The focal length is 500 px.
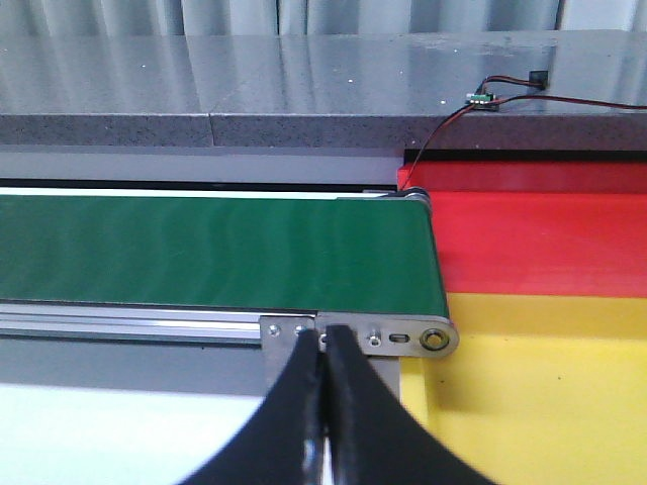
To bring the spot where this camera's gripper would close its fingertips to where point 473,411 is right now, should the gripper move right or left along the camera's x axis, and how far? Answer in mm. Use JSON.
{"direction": "right", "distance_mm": 91}

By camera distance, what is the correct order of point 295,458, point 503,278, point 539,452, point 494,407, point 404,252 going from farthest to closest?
point 503,278, point 404,252, point 494,407, point 539,452, point 295,458

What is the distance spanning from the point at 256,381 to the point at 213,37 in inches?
33.99

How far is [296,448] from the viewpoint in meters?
0.07

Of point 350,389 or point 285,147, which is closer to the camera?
point 350,389

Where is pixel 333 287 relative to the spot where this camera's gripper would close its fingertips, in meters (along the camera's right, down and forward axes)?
(0.005, 0.003, 0.193)

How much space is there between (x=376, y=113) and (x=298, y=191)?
14.0 centimetres

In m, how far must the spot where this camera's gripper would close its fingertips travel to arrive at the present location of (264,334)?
0.19

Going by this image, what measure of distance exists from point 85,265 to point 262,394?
0.15 m

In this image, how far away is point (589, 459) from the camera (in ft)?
0.91

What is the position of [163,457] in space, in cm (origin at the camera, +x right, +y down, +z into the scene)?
(-9.1, 13.1, 29.0)

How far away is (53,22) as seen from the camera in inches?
44.98

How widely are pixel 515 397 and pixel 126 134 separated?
0.50 metres

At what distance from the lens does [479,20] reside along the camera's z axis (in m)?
1.04

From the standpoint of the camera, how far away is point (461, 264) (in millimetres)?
447

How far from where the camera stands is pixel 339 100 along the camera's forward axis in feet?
1.94

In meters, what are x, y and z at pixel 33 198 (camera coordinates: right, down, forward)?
(-0.252, -0.029, 0.443)

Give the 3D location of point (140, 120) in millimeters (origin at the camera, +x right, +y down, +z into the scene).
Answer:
(-210, -129, 584)

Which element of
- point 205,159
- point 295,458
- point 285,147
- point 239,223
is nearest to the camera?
point 295,458

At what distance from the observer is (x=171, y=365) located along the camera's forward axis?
352mm

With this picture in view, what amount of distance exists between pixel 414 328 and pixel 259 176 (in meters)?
0.38

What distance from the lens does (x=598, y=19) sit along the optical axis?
98.4 centimetres

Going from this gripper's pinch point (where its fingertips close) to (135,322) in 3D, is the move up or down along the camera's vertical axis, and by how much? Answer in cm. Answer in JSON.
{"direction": "down", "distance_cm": 2.4}

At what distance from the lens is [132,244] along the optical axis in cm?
36.6

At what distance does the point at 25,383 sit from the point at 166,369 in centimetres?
9.5

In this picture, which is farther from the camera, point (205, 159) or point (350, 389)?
point (205, 159)

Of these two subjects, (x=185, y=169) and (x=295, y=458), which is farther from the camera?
(x=185, y=169)
